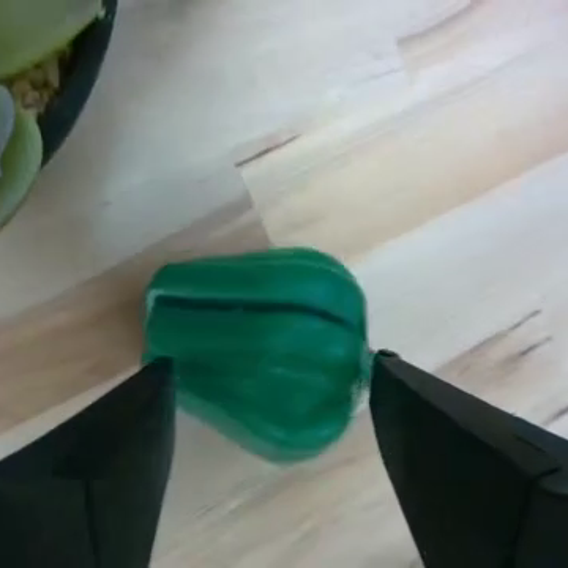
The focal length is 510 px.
Prompt: Operator question: how far should I jog the arm left/right and up/down to center on the dark green ribbed toy seen at (254, 322) (inches)?
Response: Aligning the claw with the dark green ribbed toy seen at (254, 322) in the tool frame takes 0.1 in to the left and 0.4 in up.

Prompt: Could you estimate how far the dark green ribbed toy seen at (254, 322) is from the camera (inches)?
Response: The dark green ribbed toy seen at (254, 322) is at a depth of 4.5 in.

